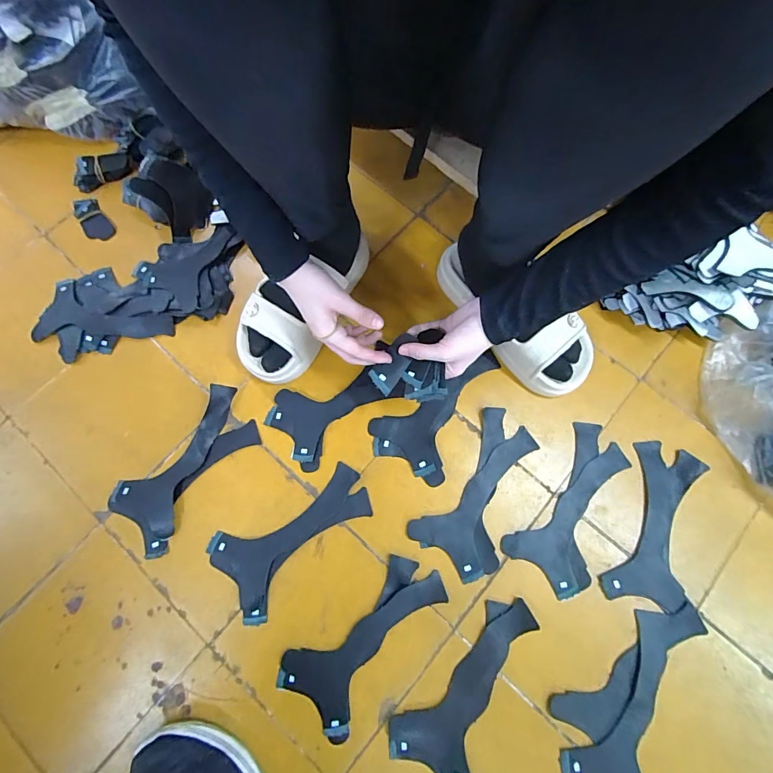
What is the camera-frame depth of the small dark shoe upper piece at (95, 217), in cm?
62.4
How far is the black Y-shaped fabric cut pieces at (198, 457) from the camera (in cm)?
51.0
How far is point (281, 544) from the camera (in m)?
0.496
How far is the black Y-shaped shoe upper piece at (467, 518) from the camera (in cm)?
51.3
